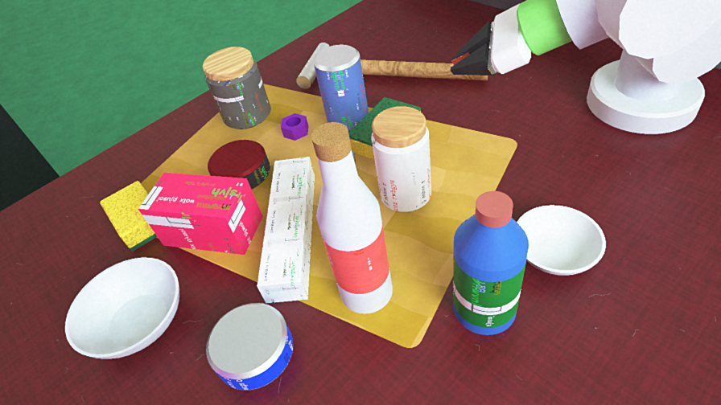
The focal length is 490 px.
the spot at pixel (x=354, y=245) distance from lens (meters)	0.448
Euclidean the spot at pixel (x=475, y=144)–the nut near (x=294, y=126) (meters)	0.274
camera range to the sponge near (x=129, y=215) (meters)	0.648
the nut near (x=294, y=126) depth (from camera) (meters)	0.753
range offset the spot at pixel (x=475, y=144) behind the spot at pixel (x=497, y=54) (meters)	0.166
the jar near (x=236, y=87) z distance from camera (meters)	0.739
estimated depth of the spot at pixel (x=429, y=281) (meters)	0.554
depth of the spot at pixel (x=514, y=311) (meters)	0.488
